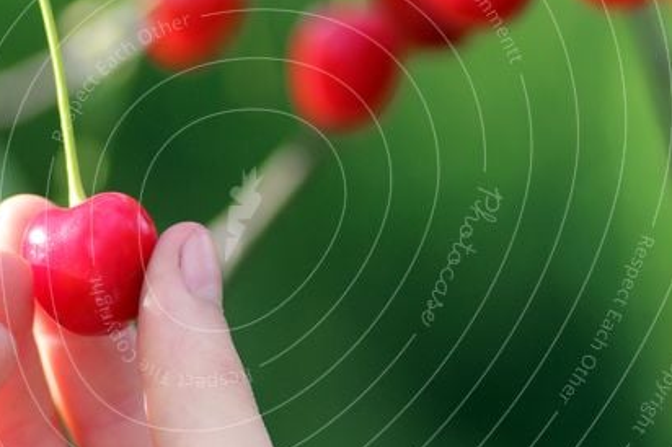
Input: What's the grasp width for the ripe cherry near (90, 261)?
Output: 0.9 inches.
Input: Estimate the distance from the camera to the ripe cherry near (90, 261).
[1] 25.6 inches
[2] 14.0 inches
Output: 2
